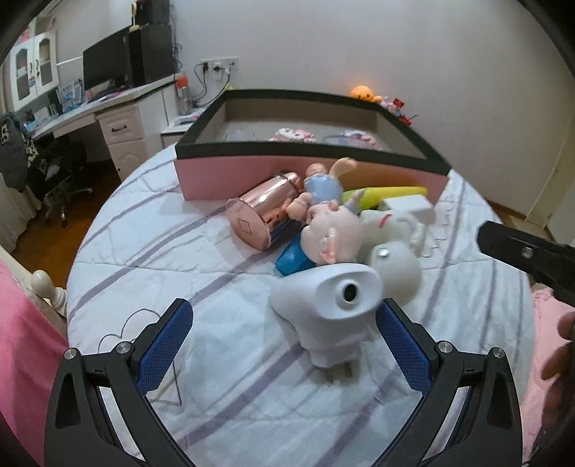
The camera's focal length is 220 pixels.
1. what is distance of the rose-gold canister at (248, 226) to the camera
Its depth is about 15.4cm.
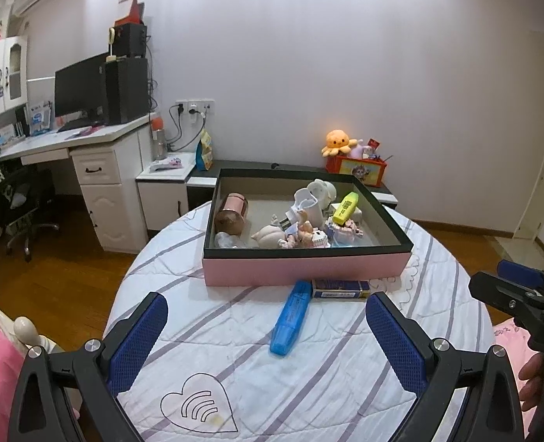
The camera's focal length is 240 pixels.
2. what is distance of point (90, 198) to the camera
Its depth is about 100.5cm.
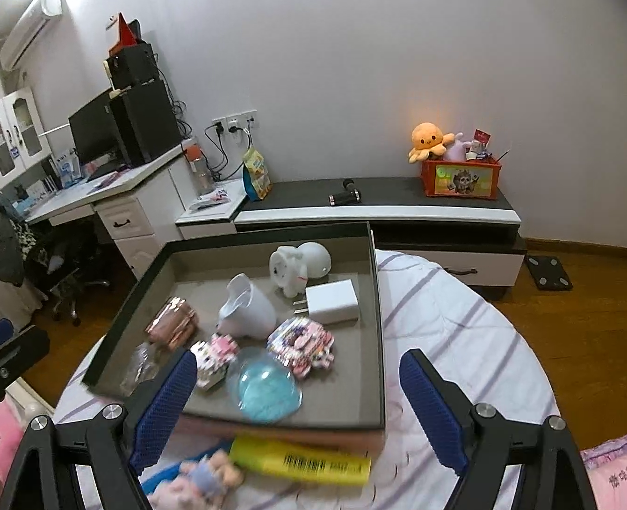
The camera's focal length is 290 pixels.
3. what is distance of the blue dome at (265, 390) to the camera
Its depth is about 22.6cm.
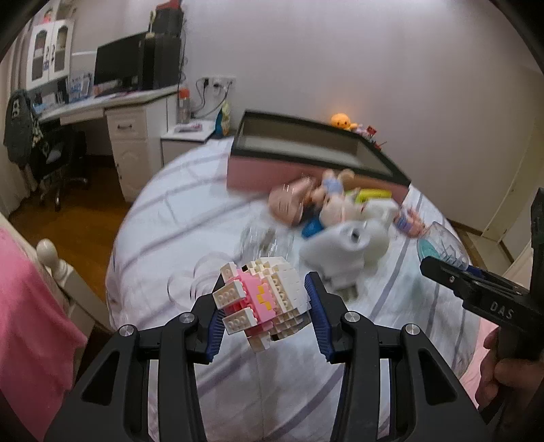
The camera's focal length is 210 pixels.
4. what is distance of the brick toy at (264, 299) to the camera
Its depth is about 8.7cm.
